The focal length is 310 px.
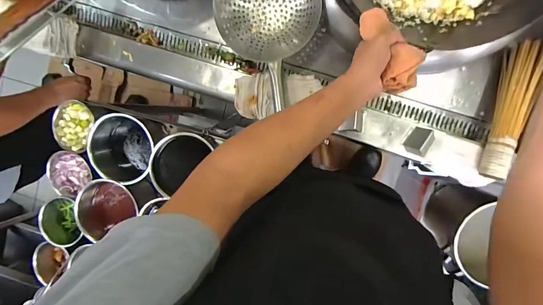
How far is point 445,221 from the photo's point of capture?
1.061 metres

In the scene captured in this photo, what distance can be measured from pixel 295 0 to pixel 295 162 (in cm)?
44.5

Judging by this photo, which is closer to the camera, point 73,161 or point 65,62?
point 73,161

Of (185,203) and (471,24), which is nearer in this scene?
(185,203)

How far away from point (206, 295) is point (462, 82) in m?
0.743

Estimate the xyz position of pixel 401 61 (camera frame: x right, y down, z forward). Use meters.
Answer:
(0.201, -0.141, 0.475)

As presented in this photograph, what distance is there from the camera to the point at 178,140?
71.1cm

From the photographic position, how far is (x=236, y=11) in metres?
0.698

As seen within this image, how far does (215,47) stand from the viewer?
75.9cm

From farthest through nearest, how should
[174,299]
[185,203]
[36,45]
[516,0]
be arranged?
1. [36,45]
2. [516,0]
3. [185,203]
4. [174,299]

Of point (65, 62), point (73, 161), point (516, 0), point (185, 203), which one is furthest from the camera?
point (65, 62)

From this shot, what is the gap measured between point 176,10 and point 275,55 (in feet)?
0.987

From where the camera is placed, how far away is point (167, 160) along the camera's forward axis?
0.709 meters

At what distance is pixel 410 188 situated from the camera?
1360mm

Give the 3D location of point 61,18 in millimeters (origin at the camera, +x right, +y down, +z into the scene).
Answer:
(-464, -297, 678)

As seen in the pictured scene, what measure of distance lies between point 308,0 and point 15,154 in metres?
0.814

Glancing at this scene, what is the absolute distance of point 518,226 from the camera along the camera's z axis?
0.313m

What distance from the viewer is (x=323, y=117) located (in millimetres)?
416

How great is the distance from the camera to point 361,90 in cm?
45.5

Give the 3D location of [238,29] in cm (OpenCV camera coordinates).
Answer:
(-7.5, -28.2, 70.5)

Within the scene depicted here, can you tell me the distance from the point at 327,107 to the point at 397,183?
1.149 m

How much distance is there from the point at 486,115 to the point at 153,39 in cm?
81.6

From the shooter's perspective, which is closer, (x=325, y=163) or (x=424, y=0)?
(x=424, y=0)
